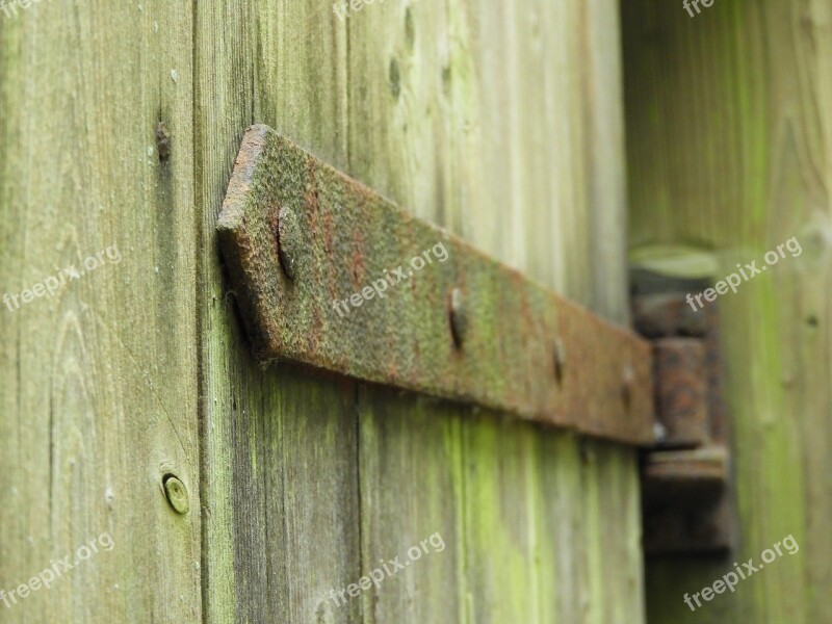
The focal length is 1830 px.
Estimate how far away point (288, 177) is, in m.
0.50
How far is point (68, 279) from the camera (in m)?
0.43
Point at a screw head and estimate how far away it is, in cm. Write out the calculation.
Position in the image: (458, 317)
Edges: (457, 288), (459, 347)
Size in the image = sqrt((459 - 457)**2 + (347 - 288)**2) = 59 px
Real size ~ 2.0 cm
Distance = focal length * real size / size in the image = 1830 * 2.0 / 59 = 62.0 cm
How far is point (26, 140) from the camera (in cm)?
41.8
